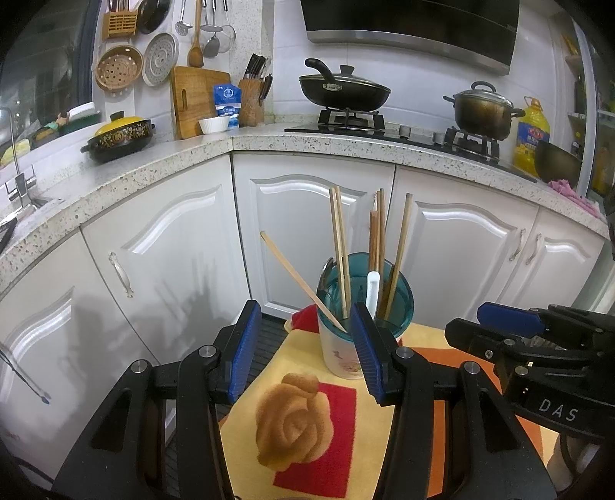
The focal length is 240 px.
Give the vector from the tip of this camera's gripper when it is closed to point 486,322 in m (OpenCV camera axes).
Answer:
(0.137, 0.019, 0.003)

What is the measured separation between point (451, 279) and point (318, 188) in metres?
0.468

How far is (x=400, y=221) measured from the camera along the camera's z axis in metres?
0.571

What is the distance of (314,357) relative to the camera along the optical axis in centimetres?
33.4

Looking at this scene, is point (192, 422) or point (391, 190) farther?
point (391, 190)

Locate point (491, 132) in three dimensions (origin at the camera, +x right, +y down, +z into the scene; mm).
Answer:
(600, -383, 509)

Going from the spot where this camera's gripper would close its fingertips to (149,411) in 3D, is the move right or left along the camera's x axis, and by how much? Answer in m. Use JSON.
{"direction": "left", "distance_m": 0.049}

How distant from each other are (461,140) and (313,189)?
1.886ft

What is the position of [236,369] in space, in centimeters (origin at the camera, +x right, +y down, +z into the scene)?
(-2.3, 4.1, 7.3)

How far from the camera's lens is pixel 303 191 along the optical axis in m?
0.616

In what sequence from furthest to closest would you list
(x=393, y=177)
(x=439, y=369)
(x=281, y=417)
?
(x=393, y=177) > (x=281, y=417) > (x=439, y=369)

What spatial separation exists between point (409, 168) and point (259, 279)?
63.2 cm

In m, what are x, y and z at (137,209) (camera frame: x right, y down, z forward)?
(-0.319, -0.079, 0.365)

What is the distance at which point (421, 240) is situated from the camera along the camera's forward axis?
22.60 inches

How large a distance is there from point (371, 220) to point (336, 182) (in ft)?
1.018

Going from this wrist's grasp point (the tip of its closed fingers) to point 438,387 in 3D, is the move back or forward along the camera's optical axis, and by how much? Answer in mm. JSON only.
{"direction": "back", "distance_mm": 71}

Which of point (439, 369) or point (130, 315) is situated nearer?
point (439, 369)

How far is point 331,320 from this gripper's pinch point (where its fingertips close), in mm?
134

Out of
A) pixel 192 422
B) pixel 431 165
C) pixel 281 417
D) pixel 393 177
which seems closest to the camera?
pixel 192 422

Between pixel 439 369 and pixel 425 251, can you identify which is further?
pixel 425 251

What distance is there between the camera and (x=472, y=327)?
4.21 inches

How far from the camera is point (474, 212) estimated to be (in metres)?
0.481

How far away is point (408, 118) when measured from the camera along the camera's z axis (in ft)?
2.823

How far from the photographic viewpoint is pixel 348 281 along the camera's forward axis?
0.308 meters

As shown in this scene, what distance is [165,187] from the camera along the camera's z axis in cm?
42.3

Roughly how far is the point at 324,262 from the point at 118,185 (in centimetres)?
58.2

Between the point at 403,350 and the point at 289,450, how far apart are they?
250 millimetres
